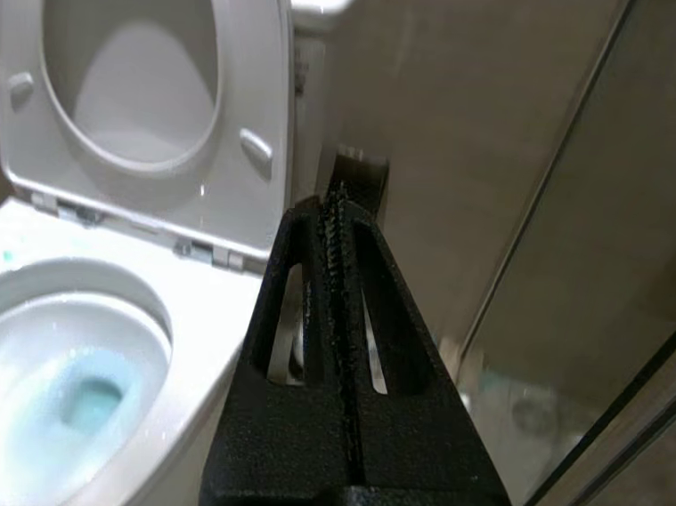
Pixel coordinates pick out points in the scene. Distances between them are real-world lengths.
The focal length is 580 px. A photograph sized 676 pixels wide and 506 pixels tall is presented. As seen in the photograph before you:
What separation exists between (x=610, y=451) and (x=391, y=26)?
62.7 cm

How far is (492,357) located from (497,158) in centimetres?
41.0

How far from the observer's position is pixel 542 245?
0.935 m

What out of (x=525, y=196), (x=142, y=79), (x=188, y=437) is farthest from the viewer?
(x=525, y=196)

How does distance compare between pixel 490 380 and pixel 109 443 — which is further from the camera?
pixel 490 380

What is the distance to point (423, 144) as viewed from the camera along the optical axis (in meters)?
0.922

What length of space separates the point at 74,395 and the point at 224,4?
568 millimetres

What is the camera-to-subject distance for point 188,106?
65.3cm

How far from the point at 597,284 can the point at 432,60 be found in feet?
1.496

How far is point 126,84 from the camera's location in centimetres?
65.9

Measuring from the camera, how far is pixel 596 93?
0.778m

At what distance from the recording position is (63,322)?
754 mm

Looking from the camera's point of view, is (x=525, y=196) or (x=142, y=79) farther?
(x=525, y=196)

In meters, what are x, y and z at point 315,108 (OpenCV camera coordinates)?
(-0.027, -0.167, 0.657)

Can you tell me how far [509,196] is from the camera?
941 mm

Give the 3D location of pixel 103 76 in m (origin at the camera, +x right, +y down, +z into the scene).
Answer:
(-0.284, -0.215, 0.660)

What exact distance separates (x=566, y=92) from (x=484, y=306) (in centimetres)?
40.9

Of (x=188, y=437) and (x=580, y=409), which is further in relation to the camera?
(x=580, y=409)

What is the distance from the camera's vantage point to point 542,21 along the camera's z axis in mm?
762

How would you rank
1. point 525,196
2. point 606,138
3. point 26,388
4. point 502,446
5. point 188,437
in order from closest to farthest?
point 188,437 → point 26,388 → point 606,138 → point 525,196 → point 502,446

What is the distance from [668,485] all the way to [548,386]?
0.246m

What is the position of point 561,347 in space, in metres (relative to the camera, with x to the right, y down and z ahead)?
(0.398, 0.170, 1.087)

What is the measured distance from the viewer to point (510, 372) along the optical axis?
3.811ft
